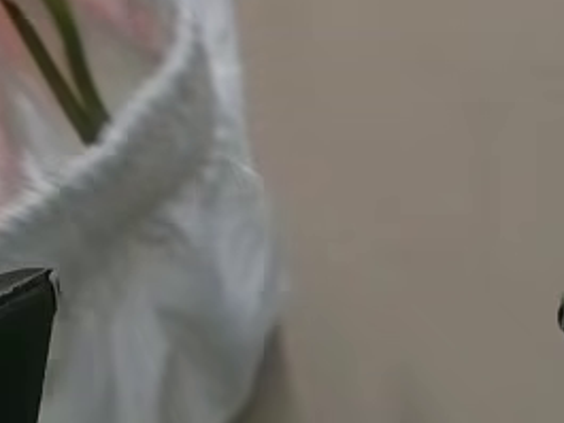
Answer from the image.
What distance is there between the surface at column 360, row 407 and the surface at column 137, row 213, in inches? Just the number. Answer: 5
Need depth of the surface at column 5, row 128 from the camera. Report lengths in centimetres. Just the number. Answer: 16
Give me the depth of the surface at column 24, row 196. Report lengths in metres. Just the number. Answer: 0.13
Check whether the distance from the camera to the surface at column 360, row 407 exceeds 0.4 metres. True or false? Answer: False.
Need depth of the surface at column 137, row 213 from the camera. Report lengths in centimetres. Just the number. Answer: 15
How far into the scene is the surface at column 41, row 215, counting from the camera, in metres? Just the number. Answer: 0.13
